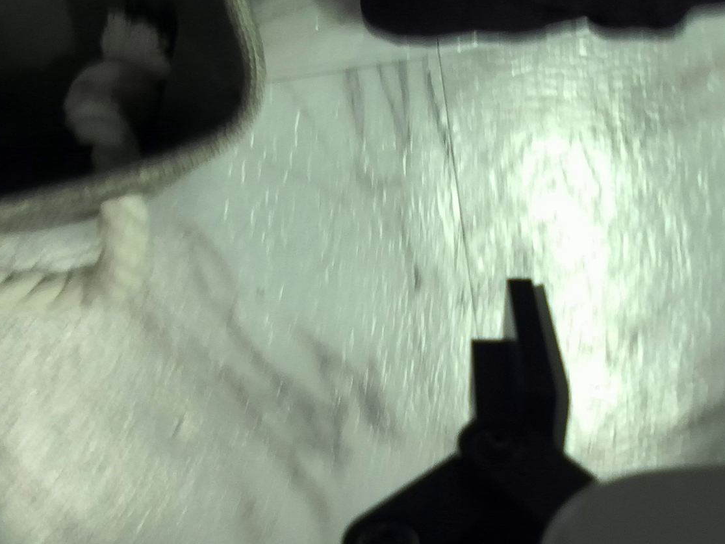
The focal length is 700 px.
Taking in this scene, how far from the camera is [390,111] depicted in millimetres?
356

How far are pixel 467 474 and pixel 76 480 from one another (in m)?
0.316

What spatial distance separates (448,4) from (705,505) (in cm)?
26.4

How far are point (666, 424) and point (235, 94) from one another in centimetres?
33.9

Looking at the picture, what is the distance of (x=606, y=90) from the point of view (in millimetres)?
374

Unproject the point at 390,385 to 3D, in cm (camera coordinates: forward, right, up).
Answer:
(38.6, 1.6, -6.3)

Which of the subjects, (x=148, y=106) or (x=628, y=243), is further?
(x=628, y=243)

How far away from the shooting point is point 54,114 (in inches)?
12.75

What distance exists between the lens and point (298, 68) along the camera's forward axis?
345mm

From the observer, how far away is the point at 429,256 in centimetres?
37.5

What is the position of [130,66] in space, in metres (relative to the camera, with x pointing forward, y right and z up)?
(0.303, -0.093, 0.083)

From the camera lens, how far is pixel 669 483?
7.0 centimetres

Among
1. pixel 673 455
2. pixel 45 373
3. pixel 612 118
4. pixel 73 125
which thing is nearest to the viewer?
pixel 73 125

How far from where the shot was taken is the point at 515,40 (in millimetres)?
361

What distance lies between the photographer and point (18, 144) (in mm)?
325

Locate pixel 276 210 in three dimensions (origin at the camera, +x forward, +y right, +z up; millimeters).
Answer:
(356, -42, 30)

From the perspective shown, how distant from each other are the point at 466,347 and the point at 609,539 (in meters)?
0.326

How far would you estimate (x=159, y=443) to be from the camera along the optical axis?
1.204ft

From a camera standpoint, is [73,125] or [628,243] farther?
[628,243]

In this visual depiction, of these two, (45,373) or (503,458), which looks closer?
(503,458)

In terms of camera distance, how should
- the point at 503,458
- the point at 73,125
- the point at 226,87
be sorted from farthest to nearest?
the point at 73,125 → the point at 226,87 → the point at 503,458

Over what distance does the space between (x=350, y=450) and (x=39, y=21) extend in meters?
0.250

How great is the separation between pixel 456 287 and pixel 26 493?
23.9cm
